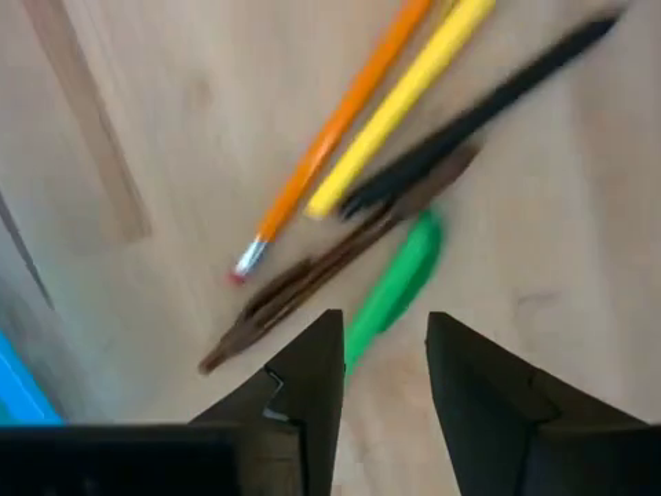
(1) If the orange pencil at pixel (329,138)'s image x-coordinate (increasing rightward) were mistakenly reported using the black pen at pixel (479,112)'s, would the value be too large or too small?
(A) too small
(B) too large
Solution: B
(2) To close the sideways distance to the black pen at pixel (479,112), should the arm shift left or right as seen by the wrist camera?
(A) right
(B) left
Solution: A
